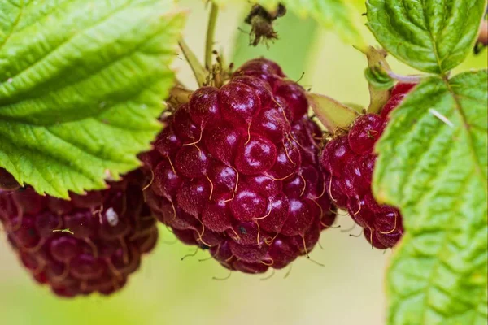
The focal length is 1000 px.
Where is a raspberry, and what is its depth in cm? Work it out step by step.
Location: (243, 172)
Edges: (235, 73), (251, 271)
Apparent size = sqrt((251 - 235)^2 + (271 - 73)^2) = 199 px
Real size ≈ 2.0 cm
Distance = focal length * real size / apparent size = 1000 * 2.0 / 199 = 10.1 cm
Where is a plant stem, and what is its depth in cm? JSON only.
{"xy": [211, 35], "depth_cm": 11.2}
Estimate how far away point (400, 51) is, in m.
0.095
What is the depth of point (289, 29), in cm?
14.5
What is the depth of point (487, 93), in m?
0.089
